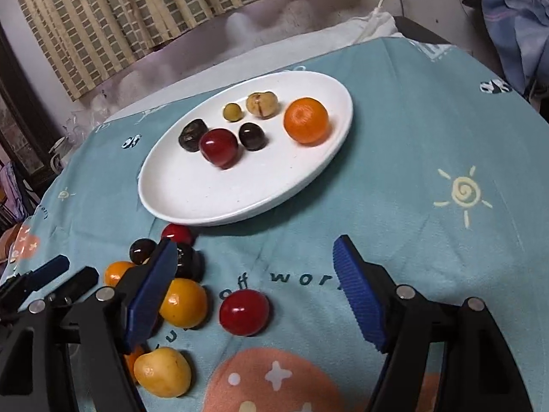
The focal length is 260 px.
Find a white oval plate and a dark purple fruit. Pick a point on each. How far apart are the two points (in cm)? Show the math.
White oval plate: pixel (183, 188), depth ≈ 29.1 cm
Dark purple fruit: pixel (192, 132), depth ≈ 33.7 cm
Gap across the image ≈ 7.1 cm
Depth gap = 33.7 - 29.1 = 4.6 cm
Total distance = √(gap across the image² + depth gap²) = √(7.1² + 4.6²) = 8.5 cm
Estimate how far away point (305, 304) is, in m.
0.150
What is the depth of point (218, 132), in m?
0.277
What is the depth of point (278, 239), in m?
0.202
